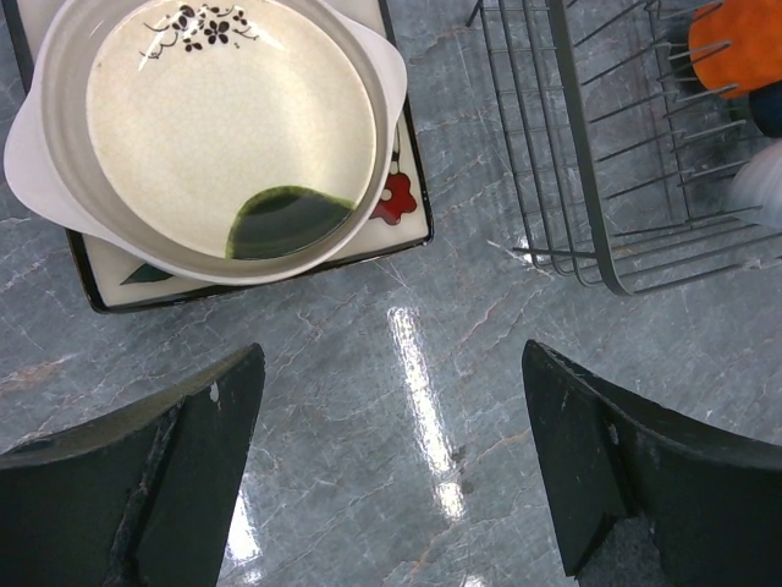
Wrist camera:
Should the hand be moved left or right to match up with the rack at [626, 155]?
right
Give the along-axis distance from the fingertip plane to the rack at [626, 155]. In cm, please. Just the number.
27.9
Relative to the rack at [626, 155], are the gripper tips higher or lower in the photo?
lower
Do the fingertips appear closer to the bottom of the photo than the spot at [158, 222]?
yes
